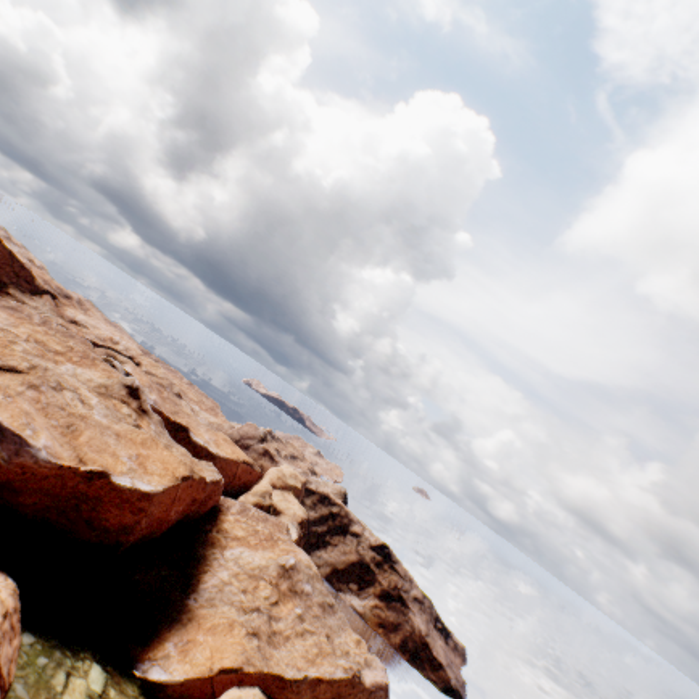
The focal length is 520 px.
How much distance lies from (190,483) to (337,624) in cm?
2029

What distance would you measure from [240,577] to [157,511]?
46.0ft

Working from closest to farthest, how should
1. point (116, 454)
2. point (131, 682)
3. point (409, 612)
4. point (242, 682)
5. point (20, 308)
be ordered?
1. point (131, 682)
2. point (242, 682)
3. point (116, 454)
4. point (20, 308)
5. point (409, 612)

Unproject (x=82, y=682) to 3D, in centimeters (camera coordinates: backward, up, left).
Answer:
(-2967, -1978, 1601)

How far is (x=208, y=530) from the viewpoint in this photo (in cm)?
5706

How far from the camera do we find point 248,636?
134ft

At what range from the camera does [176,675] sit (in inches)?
1382

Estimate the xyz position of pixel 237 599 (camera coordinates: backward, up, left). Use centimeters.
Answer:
(-4603, -2239, 1034)

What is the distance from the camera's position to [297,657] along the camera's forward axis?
42.4 meters

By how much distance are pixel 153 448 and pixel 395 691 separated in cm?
4317

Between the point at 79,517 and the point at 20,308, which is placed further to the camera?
the point at 20,308

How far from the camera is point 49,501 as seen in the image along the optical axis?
35451 millimetres

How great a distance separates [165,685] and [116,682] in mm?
3544

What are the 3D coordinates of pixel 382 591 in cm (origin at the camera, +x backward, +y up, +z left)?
(-7970, -3628, -427)

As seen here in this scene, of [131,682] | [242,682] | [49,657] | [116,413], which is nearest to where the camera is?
[49,657]

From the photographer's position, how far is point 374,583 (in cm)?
8035

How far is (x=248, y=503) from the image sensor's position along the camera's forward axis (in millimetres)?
69827

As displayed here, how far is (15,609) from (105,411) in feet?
74.4

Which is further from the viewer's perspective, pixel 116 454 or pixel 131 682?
pixel 116 454

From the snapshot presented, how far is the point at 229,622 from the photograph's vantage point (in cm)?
4127

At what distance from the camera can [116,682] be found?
106 feet

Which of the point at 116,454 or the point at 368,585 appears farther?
the point at 368,585

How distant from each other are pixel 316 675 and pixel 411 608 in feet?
138
